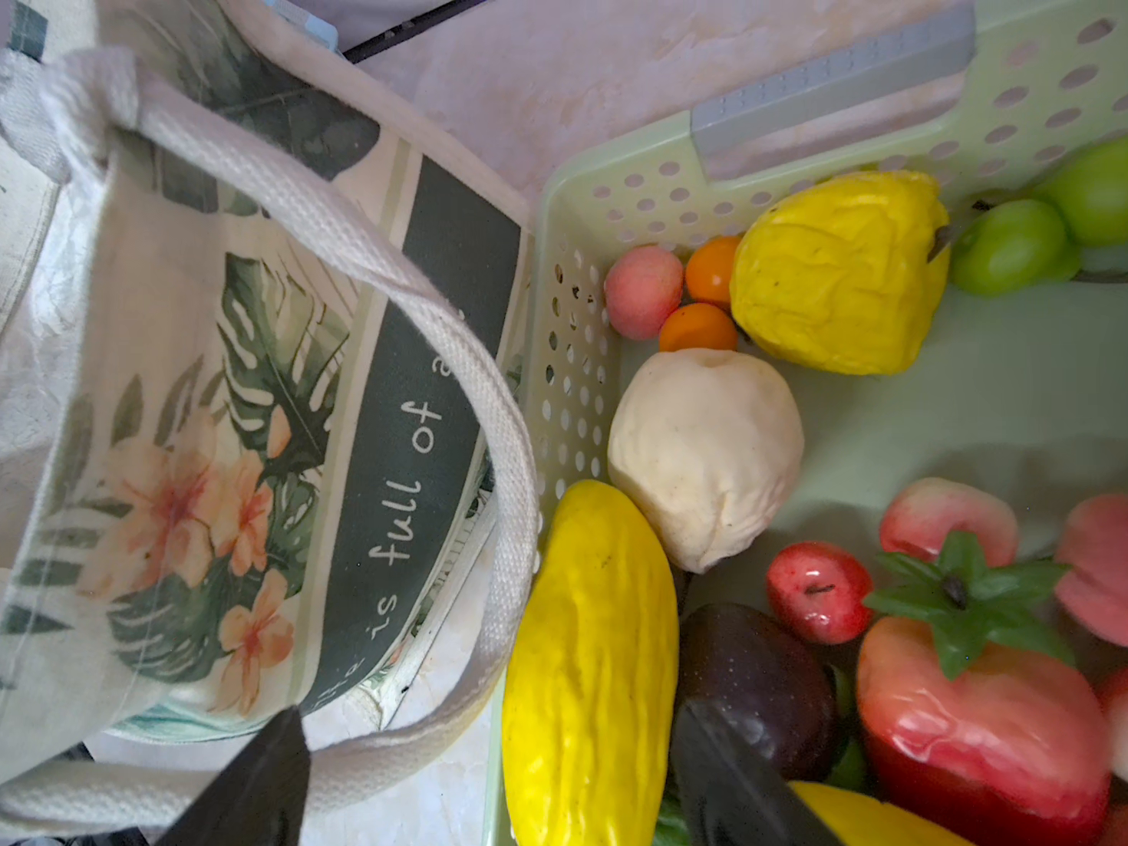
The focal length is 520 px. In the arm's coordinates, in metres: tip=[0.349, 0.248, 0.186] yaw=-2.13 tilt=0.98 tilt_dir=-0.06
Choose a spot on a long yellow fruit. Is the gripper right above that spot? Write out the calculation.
Long yellow fruit: pixel (588, 692)
Going straight down, the gripper lands at: (640, 690)
Error right in the image ≈ -0.012 m
Error up in the image ≈ 0.000 m
Image right, in the arm's axes = (cos(yaw), sin(yaw)) = (cos(-2.13), sin(-2.13)) = (-0.531, -0.848)
Image up, in the arm's axes = (-sin(yaw), cos(yaw)) = (0.848, -0.531)
Move = error right × image right + error up × image up = -0.012 × (-0.531, -0.848) + 0.000 × (0.848, -0.531) = (0.006, 0.010) m
New position = tip + move = (0.349, 0.248) + (0.006, 0.010) = (0.355, 0.258) m
Distance to move = √(0.006² + 0.010²) = 0.012 m
Lined up (within 0.02 m)? 0.012 < 0.02, so yes
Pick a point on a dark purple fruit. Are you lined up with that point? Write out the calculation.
Dark purple fruit: pixel (755, 685)
Going straight down, the gripper lands at: (640, 690)
Error right in the image ≈ 0.028 m
Error up in the image ≈ 0.001 m
Image right, in the arm's axes = (cos(yaw), sin(yaw)) = (cos(-2.13), sin(-2.13)) = (-0.531, -0.848)
Image up, in the arm's axes = (-sin(yaw), cos(yaw)) = (0.848, -0.531)
Move = error right × image right + error up × image up = 0.028 × (-0.531, -0.848) + 0.001 × (0.848, -0.531) = (-0.014, -0.024) m
New position = tip + move = (0.349, 0.248) + (-0.014, -0.024) = (0.335, 0.224) m
Distance to move = √((-0.014)² + (-0.024)²) = 0.028 m
Lined up (within 0.02 m)? 0.028 ≥ 0.02, so no
